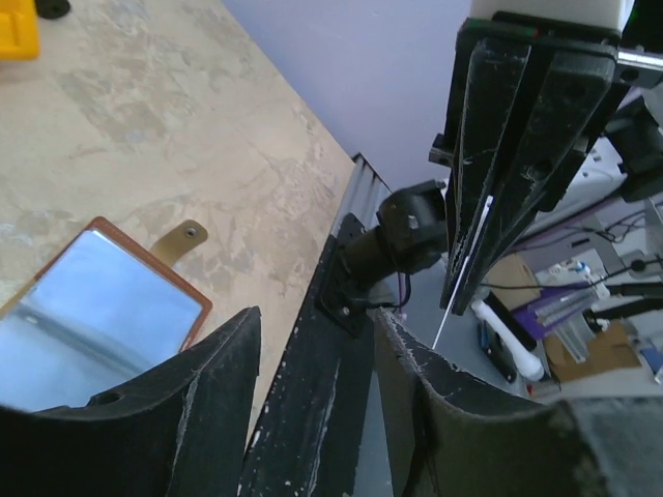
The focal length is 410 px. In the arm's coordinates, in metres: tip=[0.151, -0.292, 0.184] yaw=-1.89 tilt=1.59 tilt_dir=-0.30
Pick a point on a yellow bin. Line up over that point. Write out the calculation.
Yellow bin: pixel (19, 40)
Where the gripper would land: (112, 435)
Gap right in the picture: about -0.161 m
Gap up in the picture: about 0.208 m
Picture right, in the arm's axes = (cos(yaw), sin(yaw)) = (cos(-1.89), sin(-1.89)) = (-0.314, -0.949)
Picture up, in the arm's axes = (-sin(yaw), cos(yaw)) = (0.949, -0.314)
Move = gap right * picture right + gap up * picture up = -0.161 * (-0.314, -0.949) + 0.208 * (0.949, -0.314) = (0.248, 0.087) m
Target = tip + move = (0.151, -0.292) + (0.248, 0.087) = (0.399, -0.205) m
Distance to move = sqrt(0.248^2 + 0.087^2) = 0.263 m
Already lined up (within 0.02 m)? 0.263 >= 0.02, so no
